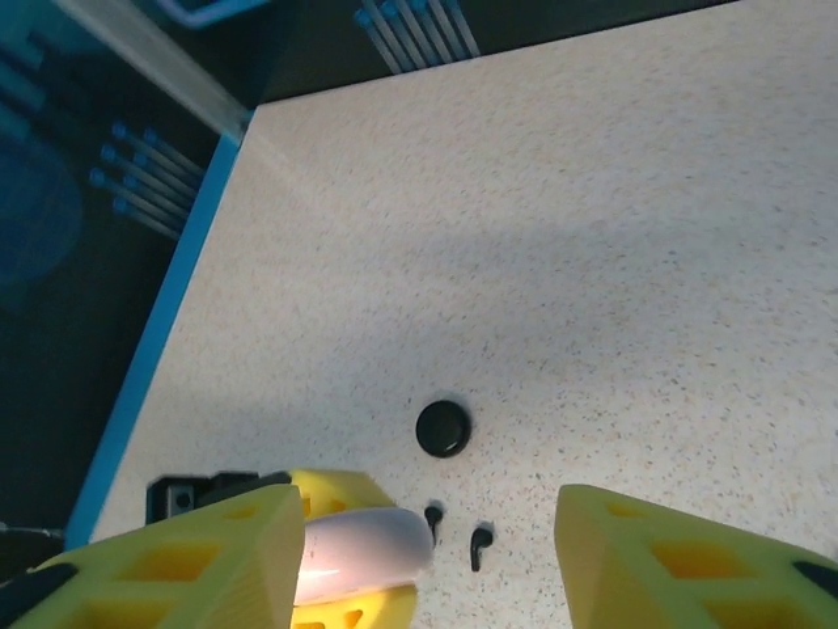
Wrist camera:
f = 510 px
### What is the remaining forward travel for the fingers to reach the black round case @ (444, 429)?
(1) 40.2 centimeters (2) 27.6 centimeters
(2) 27.6 centimeters

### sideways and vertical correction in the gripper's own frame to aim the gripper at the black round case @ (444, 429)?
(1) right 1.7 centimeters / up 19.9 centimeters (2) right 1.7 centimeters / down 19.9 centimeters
(2) right 1.7 centimeters / down 19.9 centimeters

